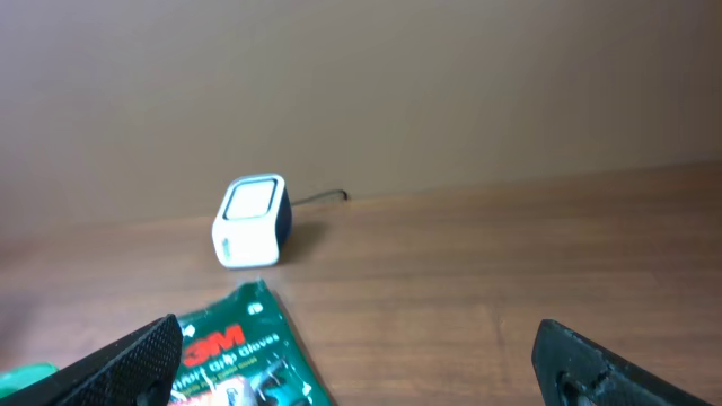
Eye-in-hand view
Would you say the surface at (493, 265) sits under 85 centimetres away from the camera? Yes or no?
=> Yes
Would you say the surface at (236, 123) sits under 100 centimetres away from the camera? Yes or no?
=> Yes
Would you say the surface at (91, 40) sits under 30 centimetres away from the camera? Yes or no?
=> No
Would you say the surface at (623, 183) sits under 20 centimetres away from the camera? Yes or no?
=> No
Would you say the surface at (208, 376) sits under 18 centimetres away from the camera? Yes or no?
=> No
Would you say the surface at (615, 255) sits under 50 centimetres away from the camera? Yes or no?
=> Yes
